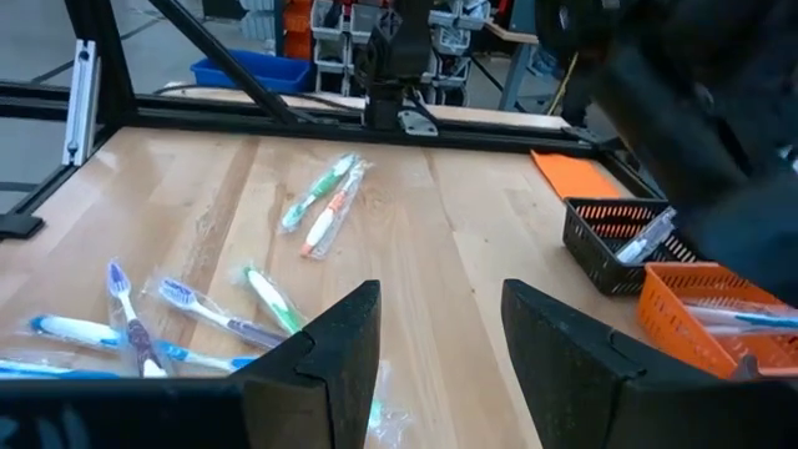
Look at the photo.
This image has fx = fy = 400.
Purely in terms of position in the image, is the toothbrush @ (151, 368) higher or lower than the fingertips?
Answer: In the image, the toothbrush @ (151, 368) appears lower than the fingertips.
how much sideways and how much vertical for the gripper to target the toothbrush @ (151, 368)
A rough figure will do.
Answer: Shift it 0.17 m to the left and 0.12 m down.
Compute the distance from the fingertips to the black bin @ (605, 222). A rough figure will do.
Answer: 0.42 m from the fingertips.
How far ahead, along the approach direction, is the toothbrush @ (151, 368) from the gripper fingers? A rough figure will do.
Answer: Estimated 0.11 m.
